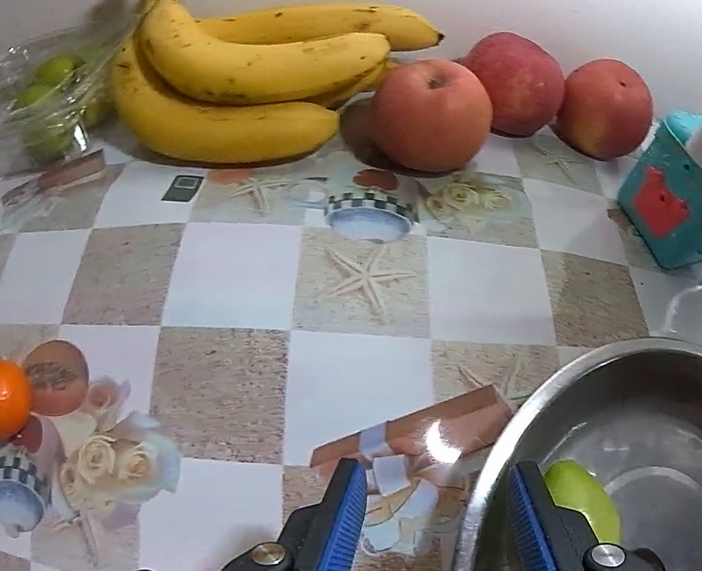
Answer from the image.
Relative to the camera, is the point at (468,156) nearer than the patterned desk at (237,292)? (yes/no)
no
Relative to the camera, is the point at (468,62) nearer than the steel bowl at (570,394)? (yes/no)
no
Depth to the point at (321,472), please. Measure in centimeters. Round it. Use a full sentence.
The distance from the camera to the point at (321,472) is 18 cm.
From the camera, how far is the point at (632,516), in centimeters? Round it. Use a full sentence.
The estimated depth of the point at (632,516) from the camera is 16 cm.
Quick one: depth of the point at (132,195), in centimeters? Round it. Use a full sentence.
The estimated depth of the point at (132,195) from the camera is 25 cm.
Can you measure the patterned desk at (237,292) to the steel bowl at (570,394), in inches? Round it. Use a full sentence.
A straight line from the patterned desk at (237,292) to the steel bowl at (570,394) would be 6 in long.
